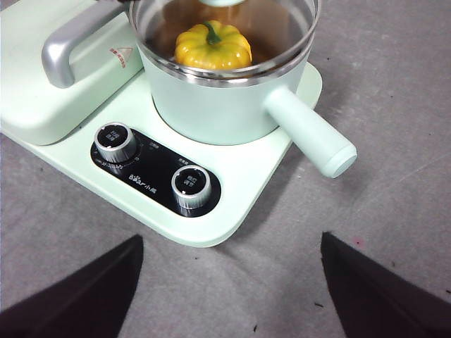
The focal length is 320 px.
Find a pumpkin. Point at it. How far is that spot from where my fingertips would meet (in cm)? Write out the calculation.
Where the fingertips would meet: pixel (233, 244), depth ~ 12.3 cm
Pumpkin: pixel (213, 46), depth ~ 31.2 cm
Forward = object depth - fingertip depth = 31.2 - 12.3 = 18.9 cm
Right of the fingertips ~ -1.9 cm
Down from the fingertips ~ -14.9 cm
Distance = sqrt(forward**2 + right**2 + down**2) = sqrt(18.9**2 + (-1.9)**2 + (-14.9)**2) = 24.1 cm
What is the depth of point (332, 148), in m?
0.234
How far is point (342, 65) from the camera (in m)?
0.461
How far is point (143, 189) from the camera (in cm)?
28.5
